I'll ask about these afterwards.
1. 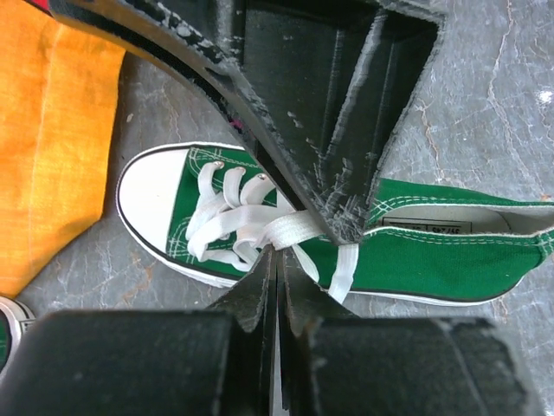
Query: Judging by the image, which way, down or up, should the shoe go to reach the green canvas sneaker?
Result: up
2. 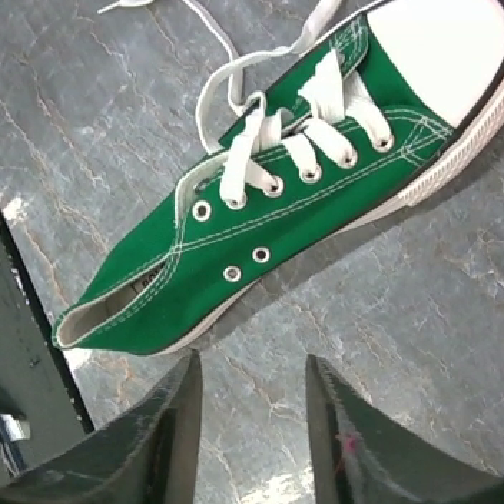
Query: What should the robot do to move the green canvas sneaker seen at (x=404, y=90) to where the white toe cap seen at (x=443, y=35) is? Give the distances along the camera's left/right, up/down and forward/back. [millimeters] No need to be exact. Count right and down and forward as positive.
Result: (16, -23, -3)
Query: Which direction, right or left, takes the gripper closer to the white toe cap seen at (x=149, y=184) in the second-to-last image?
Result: left
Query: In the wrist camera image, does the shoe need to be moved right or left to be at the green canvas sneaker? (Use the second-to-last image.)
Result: right
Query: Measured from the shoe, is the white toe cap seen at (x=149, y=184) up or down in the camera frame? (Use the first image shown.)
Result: up
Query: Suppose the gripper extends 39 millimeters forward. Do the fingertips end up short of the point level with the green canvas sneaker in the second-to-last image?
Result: Yep.
